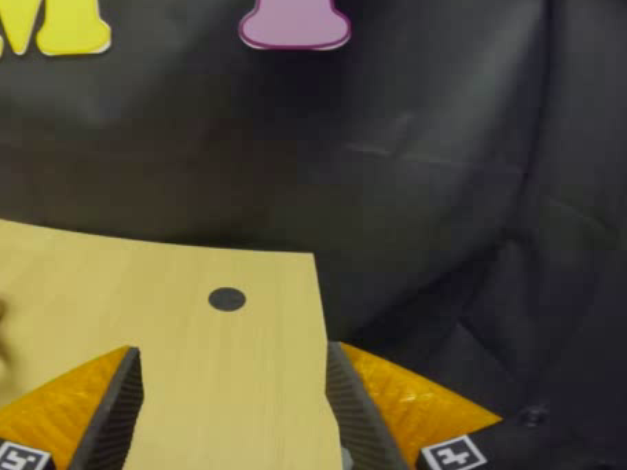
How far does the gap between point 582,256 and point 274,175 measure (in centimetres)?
57.8

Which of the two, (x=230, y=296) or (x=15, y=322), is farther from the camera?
(x=230, y=296)

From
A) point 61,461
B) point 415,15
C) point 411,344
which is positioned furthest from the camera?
point 411,344

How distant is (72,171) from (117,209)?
0.12 metres

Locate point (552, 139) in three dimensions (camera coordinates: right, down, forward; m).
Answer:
(0.445, -0.180, 0.726)

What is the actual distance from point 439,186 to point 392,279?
23.2 cm

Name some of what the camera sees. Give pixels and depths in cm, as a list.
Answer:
- table (202, 426): 46.5 cm

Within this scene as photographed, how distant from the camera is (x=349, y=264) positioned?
2.833 ft

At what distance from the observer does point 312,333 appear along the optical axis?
2.131 feet

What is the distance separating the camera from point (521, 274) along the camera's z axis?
0.83 m

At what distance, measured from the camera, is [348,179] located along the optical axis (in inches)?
30.31

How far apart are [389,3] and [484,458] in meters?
0.71

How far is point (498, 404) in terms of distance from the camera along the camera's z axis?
864 mm

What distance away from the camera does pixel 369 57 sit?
0.66 m

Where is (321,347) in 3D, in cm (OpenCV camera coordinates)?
(1.6, 18.0, 62.4)

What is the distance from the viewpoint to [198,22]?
608 millimetres

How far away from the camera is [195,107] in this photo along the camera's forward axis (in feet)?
2.24

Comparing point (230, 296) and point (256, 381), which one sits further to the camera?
point (230, 296)
